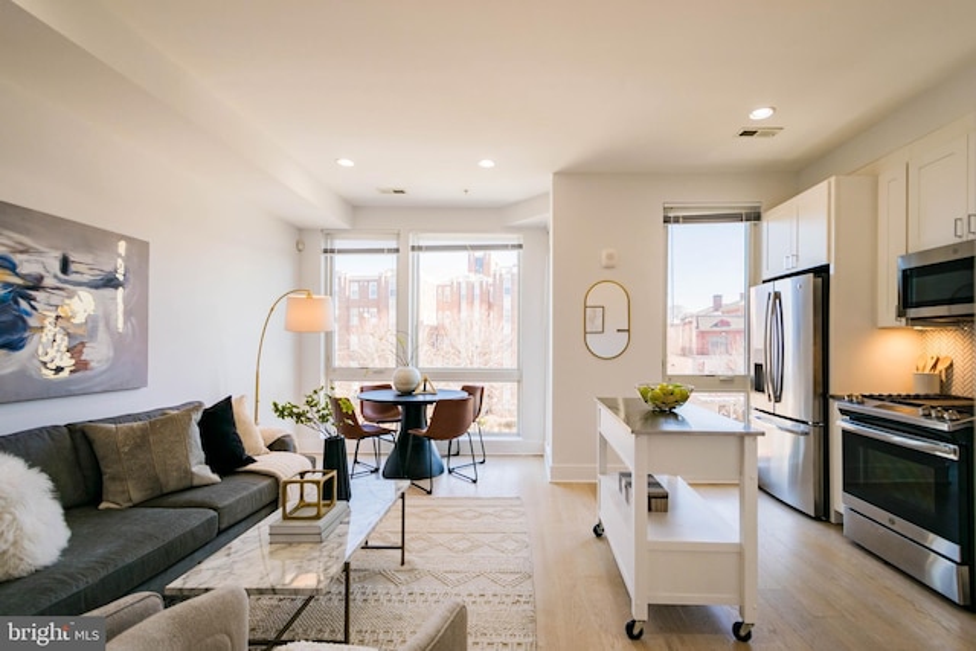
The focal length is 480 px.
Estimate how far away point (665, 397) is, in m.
2.541
